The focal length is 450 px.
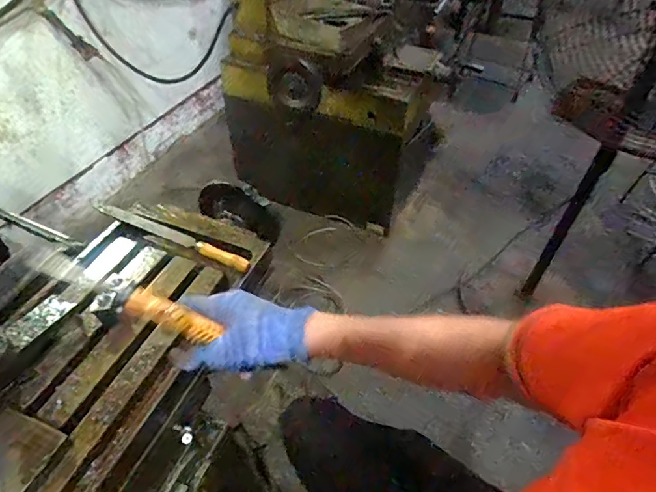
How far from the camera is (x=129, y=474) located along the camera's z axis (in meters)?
0.525

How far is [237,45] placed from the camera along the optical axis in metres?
1.629

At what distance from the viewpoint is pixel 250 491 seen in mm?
676

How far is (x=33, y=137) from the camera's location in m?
1.663

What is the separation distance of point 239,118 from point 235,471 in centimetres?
138.9

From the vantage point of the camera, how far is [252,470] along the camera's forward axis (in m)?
0.690

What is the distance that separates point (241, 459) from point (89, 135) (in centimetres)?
171.5

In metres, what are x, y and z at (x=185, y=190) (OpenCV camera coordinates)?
(-0.760, -0.296, 2.393)

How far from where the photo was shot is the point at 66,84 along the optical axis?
1.679 meters

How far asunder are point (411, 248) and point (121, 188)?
1377 millimetres

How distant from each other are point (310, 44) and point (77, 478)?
1110 mm

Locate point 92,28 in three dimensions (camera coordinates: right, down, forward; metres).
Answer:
(-0.860, -0.791, 1.638)

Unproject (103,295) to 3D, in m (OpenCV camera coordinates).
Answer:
(-0.272, 0.060, 0.544)

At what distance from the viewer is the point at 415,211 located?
6.204ft

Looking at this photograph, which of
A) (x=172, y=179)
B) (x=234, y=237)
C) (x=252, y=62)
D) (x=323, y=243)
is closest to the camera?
(x=234, y=237)

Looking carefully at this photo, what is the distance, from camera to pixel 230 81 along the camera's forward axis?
5.673ft

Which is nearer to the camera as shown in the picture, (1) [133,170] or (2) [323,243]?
(2) [323,243]

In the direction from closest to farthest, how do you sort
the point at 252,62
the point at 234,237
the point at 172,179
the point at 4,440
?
the point at 4,440
the point at 234,237
the point at 252,62
the point at 172,179

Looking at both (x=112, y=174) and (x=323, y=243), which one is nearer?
(x=323, y=243)

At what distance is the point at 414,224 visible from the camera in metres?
1.934

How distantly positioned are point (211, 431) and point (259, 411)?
0.077 meters

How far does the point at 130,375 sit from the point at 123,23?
1797 millimetres

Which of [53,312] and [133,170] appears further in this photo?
[133,170]
